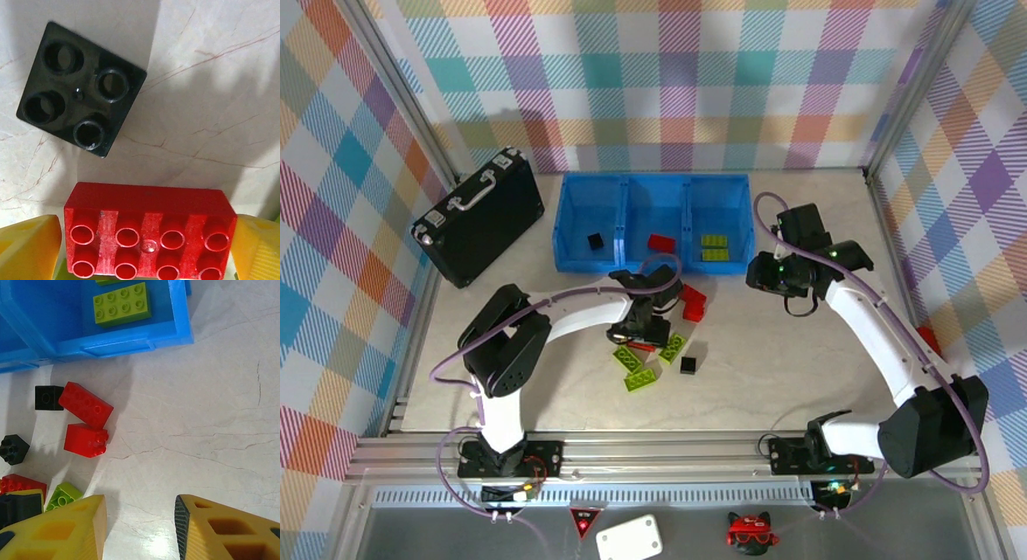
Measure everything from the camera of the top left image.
(1) Give an estimate of the distance between the spot at pixel <196, 262> and the red brick at <148, 204>.
Solution: Close to 29 mm.
(2) Length of the straight line joining the spot at pixel <255, 129> and the spot at pixel <135, 94>?
Solution: Best guess: 54 mm.
(3) What depth would a depth sensor at the camera report for the red brick at <148, 204>?
Solution: It's 86 mm away.
(4) Which one is closer up, the spot at pixel <255, 129> or the spot at pixel <135, 94>?
Solution: The spot at pixel <135, 94> sits closer.
